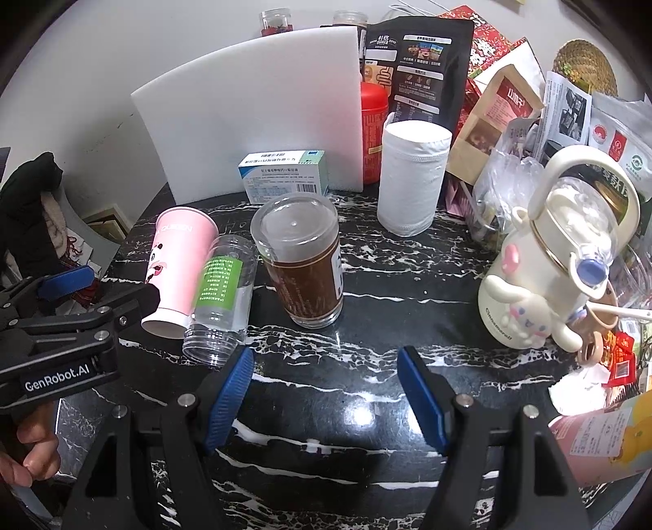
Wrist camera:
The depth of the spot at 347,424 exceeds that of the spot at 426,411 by 111 mm.
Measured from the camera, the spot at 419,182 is 239 mm away.
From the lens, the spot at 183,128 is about 293 mm away.
